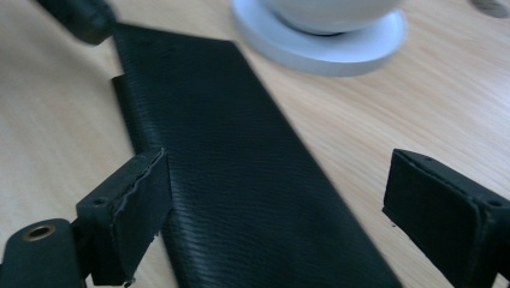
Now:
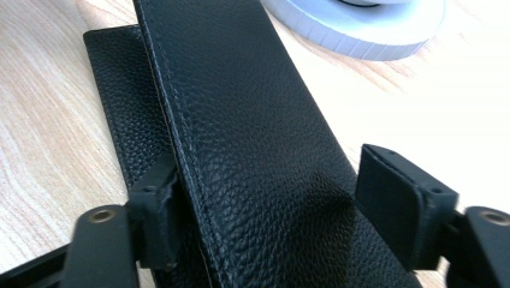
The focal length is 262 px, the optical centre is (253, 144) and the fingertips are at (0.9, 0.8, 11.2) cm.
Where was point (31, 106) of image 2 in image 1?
[76, 133]
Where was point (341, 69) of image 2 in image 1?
[315, 87]
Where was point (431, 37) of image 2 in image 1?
[393, 53]
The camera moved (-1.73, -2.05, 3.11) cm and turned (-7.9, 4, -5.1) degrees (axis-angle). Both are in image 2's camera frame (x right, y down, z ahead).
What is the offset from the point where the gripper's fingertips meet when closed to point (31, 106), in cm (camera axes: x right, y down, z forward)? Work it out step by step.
In image 1: (76, 133)
Lens distortion: small
Corrected for the turn = (76, 133) rotated by (7.9, -4, 5.1) degrees = (47, 77)
Disparity in y = 77 − 106 = -29 px
Pixels from centre = 77 − 144 = -67 px
Depth = (focal length × move down − pixels from centre × move ahead) ÷ disparity = (262 × (-2.05) − (-67) × 3.11) ÷ (-29) = (-537.1 − (-208.37)) ÷ (-29) = -328.73 ÷ (-29) = 11.3 cm
Right of the camera = (x − centre x) × depth ÷ focal length = (31 − 253) × 11.3 ÷ 262 = -9.6 cm
Down from the camera = (y − centre y) × depth ÷ focal length = (106 − 144) × 11.3 ÷ 262 = -1.6 cm
From the fingertips = (right, down, depth) − fingertips = (-9.6, -1.6, 11.3) − (0.9, 0.8, 11.2) = (-10.5, -2.4, 0.1) cm
Between the fingers? no
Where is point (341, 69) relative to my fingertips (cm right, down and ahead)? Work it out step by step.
In image 1: (315, 87)
Lens distortion: small
Corrected for the turn = (315, 87) rotated by (7.9, -4, 5.1) degrees = (305, 54)
Disparity in x = 305 − 341 = -36 px
Pixels from centre = 305 − 253 = 52 px
Depth = (focal length × move right − pixels from centre × move ahead) ÷ disparity = (262 × (-1.73) − 52 × 3.11) ÷ (-36) = (-453.26 − 161.72) ÷ (-36) = -614.98 ÷ (-36) = 17.1 cm
Right of the camera = (x − centre x) × depth ÷ focal length = (341 − 253) × 17.1 ÷ 262 = 5.7 cm
Down from the camera = (y − centre y) × depth ÷ focal length = (69 − 144) × 17.1 ÷ 262 = -4.9 cm
From the fingertips = (right, down, depth) − fingertips = (5.7, -4.9, 17.1) − (0.9, 0.8, 11.2) = (4.8, -5.7, 5.9) cm
Between the fingers? no
